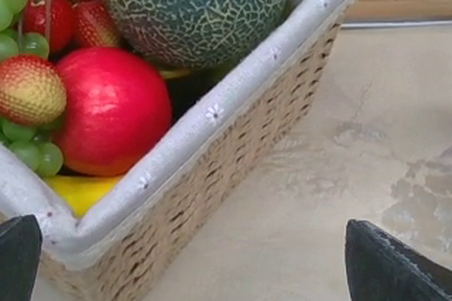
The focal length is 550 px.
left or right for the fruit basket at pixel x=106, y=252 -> left
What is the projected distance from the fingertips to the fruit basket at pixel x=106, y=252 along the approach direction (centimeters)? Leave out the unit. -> 5.1
